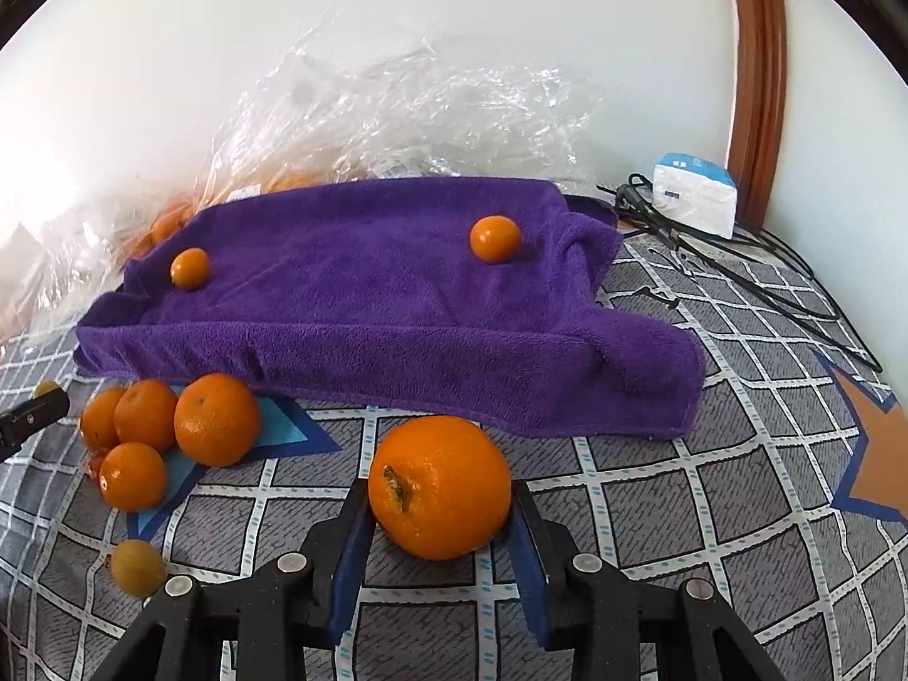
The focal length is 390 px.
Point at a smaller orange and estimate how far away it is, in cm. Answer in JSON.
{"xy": [495, 237], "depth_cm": 21.8}
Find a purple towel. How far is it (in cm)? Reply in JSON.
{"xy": [349, 291], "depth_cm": 22.1}
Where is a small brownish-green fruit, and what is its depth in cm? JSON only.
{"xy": [137, 568], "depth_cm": 9.9}
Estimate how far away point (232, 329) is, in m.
0.153
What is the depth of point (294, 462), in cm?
14.9
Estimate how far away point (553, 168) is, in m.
0.333
